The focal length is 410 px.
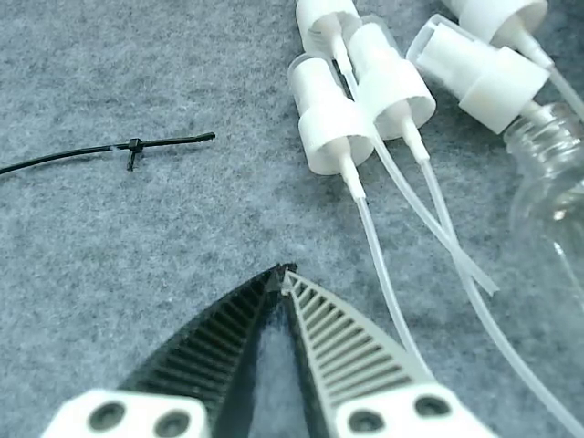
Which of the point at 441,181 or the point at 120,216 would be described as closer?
the point at 441,181

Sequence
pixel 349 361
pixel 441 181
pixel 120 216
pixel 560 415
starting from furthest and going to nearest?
pixel 120 216, pixel 441 181, pixel 560 415, pixel 349 361

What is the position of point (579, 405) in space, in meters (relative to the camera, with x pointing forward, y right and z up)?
(0.116, 0.082, -0.053)

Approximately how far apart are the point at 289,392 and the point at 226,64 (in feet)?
0.436

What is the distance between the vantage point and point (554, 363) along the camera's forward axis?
0.397 feet

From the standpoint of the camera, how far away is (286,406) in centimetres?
13.3

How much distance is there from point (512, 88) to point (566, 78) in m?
0.036

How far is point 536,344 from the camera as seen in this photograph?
123 millimetres

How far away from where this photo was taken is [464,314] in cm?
13.0

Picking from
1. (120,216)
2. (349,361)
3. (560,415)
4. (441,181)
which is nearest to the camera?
(349,361)

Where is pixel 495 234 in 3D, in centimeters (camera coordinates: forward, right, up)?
(13.5, 6.7, -0.5)

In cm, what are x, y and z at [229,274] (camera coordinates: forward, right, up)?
(15.0, -2.2, -2.0)

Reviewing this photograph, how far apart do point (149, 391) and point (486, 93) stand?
0.410 feet

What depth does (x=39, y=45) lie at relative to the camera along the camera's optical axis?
0.675ft

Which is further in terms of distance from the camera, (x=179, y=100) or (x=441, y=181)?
(x=179, y=100)

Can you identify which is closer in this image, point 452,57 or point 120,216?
point 452,57

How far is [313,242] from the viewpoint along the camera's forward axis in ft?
0.480

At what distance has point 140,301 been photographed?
0.154 meters

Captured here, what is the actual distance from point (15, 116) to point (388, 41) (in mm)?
173

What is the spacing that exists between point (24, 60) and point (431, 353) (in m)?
0.227

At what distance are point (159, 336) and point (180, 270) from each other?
0.080ft

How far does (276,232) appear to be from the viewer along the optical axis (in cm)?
15.0

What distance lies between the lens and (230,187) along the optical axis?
0.524 ft
